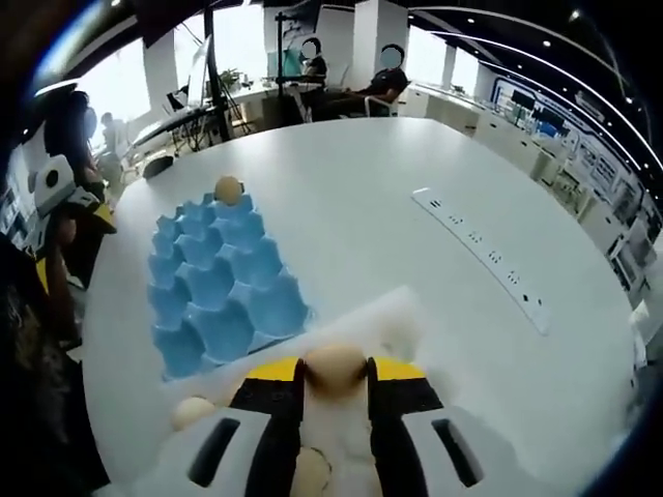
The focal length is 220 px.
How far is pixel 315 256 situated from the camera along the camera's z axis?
0.805 ft

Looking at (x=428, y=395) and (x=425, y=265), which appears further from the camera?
(x=425, y=265)

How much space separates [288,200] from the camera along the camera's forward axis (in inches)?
12.34

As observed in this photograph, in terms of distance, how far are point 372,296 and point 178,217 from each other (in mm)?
281

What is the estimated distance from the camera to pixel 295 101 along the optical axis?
66.82 inches

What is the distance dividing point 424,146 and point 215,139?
2230 millimetres

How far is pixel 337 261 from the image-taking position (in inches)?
9.53

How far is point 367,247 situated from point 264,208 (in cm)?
15.8

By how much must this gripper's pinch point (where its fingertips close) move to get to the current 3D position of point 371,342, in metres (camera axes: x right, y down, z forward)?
(0.015, 0.007, 0.024)

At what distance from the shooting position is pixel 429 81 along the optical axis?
12.478 feet

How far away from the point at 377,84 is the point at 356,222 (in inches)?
78.48

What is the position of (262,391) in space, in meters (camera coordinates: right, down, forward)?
(-0.028, 0.052, 0.069)

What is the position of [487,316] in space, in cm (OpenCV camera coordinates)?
(17.2, 6.7, 19.7)

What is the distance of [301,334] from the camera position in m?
0.15

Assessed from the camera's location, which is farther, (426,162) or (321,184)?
(426,162)

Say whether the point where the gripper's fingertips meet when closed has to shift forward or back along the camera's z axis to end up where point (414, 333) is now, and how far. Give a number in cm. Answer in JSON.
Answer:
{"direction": "forward", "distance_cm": 2.8}

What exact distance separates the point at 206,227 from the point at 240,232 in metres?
0.06

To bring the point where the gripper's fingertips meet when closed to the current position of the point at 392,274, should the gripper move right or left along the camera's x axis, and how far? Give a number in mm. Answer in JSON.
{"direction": "right", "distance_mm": 51}

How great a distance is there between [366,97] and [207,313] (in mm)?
1942

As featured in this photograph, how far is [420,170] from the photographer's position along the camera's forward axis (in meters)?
0.40

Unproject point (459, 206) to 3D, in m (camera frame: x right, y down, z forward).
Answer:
(0.214, -0.087, 0.327)

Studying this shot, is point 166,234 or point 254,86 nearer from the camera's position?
point 166,234

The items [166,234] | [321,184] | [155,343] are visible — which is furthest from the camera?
[321,184]

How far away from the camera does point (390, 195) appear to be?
33.2cm

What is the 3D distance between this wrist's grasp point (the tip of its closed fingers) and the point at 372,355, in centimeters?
2.7

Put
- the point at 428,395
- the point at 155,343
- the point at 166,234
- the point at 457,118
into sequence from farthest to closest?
the point at 457,118 → the point at 166,234 → the point at 155,343 → the point at 428,395

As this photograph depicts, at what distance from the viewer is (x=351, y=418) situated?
11.5cm
